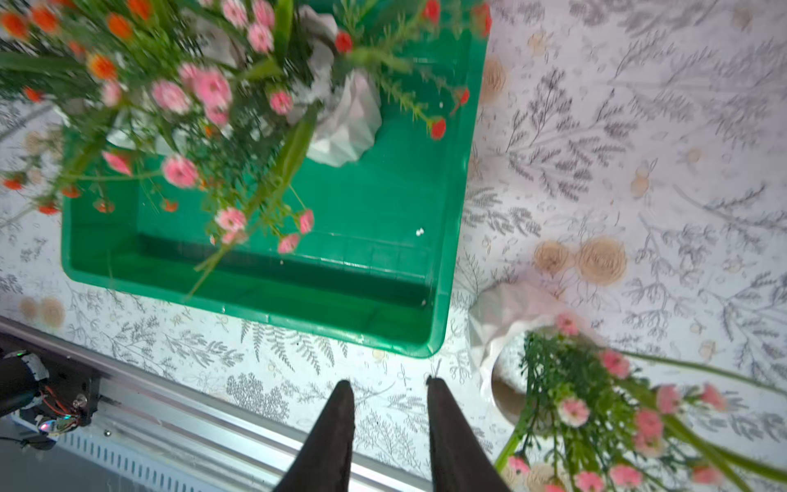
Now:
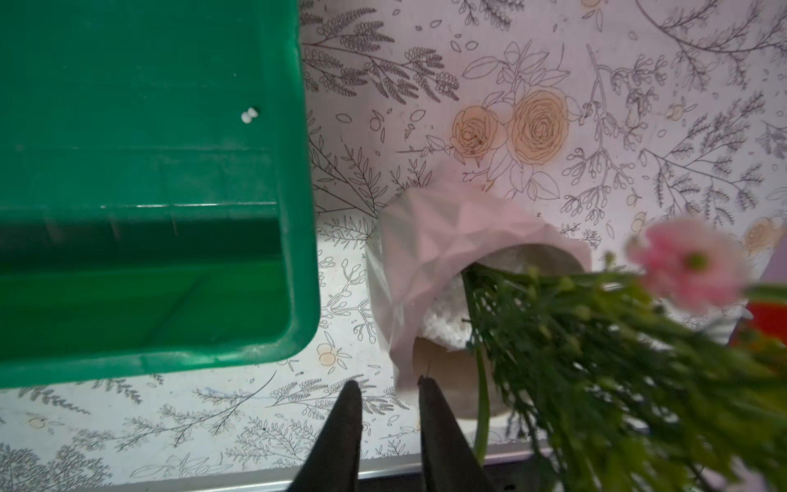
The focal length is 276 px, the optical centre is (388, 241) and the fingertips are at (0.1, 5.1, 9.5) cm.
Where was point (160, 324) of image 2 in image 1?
[362, 324]
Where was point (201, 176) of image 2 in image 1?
[389, 256]
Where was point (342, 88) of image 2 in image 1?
[469, 223]
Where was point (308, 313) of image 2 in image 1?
[438, 337]
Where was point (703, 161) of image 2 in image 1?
[777, 310]
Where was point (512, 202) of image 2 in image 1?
[578, 307]
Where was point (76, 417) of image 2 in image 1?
[287, 371]
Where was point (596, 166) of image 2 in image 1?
[654, 294]
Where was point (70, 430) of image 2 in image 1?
[282, 378]
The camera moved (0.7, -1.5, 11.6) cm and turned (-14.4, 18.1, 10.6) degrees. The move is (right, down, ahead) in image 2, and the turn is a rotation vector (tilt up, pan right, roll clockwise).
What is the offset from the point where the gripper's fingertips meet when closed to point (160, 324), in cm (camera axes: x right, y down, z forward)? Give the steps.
In image 1: (362, 324)
Lens distortion: small
Corrected for the turn = (362, 324) rotated by (14.4, -18.1, -10.6) degrees = (282, 267)
Parallax in x = 282 − 160 = 122 px
Pixels from centre = 282 − 388 = -106 px
Depth = (focal length × move right − pixels from centre × move ahead) ÷ parallax = (276 × 0.7 − (-106) × 11.6) ÷ 122 = (193.2 − (-1229.6)) ÷ 122 = 1422.8 ÷ 122 = 11.7 cm
Right of the camera ≈ -9.7 cm
Down from the camera ≈ 3.3 cm
From the fingertips = (right, down, depth) − fingertips = (-9.7, 3.3, 11.7) − (0.1, 5.1, 9.5) = (-9.8, -1.8, 2.2) cm
Between the fingers? no
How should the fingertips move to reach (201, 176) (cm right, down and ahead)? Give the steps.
In image 1: (389, 256)
Lens distortion: small
Corrected for the turn = (389, 256) rotated by (14.4, -18.1, -10.6) degrees = (294, 193)
Parallax in x = 294 − 201 = 93 px
Pixels from centre = 294 − 388 = -94 px
Depth = (focal length × move right − pixels from centre × move ahead) ÷ parallax = (276 × 0.7 − (-94) × 11.6) ÷ 93 = (193.2 − (-1090.4)) ÷ 93 = 1283.6 ÷ 93 = 13.8 cm
Right of the camera ≈ -9.4 cm
Down from the camera ≈ -3.1 cm
From the fingertips = (right, down, depth) − fingertips = (-9.4, -3.1, 13.8) − (0.1, 5.1, 9.5) = (-9.5, -8.2, 4.3) cm
Between the fingers? no
